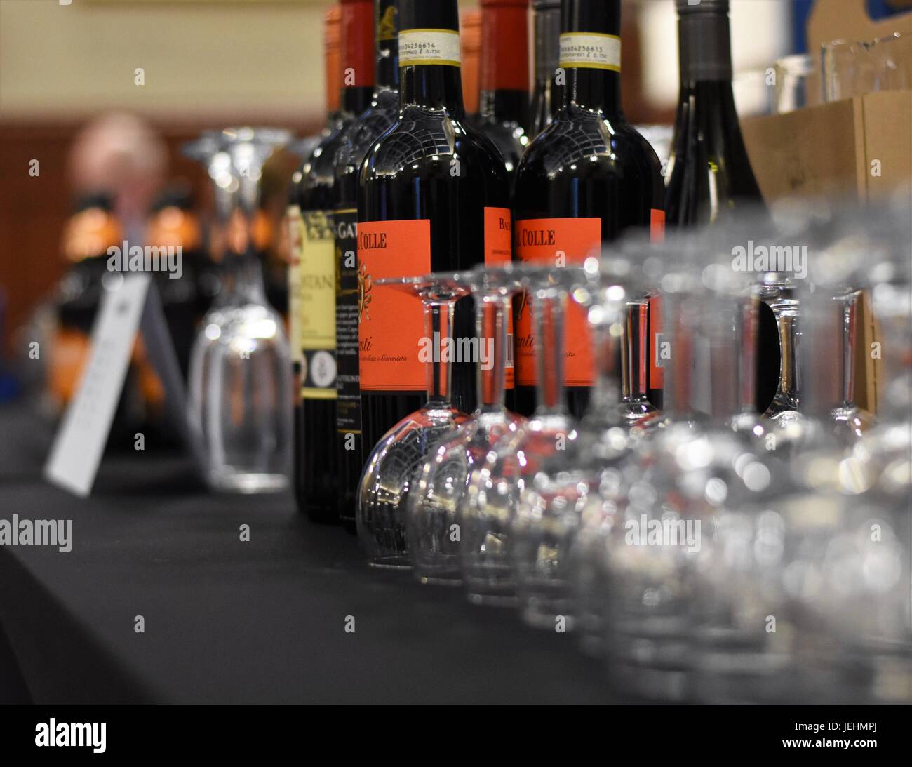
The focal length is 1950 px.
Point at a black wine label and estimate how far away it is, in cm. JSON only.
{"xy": [347, 328], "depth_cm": 80.7}
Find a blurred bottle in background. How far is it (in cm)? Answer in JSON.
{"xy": [82, 316], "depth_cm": 135.7}
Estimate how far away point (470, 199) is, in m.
0.745
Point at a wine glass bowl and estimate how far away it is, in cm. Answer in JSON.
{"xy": [240, 332], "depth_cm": 102.9}
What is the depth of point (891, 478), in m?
0.567
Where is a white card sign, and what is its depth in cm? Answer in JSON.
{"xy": [97, 389], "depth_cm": 96.2}
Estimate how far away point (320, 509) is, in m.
0.850
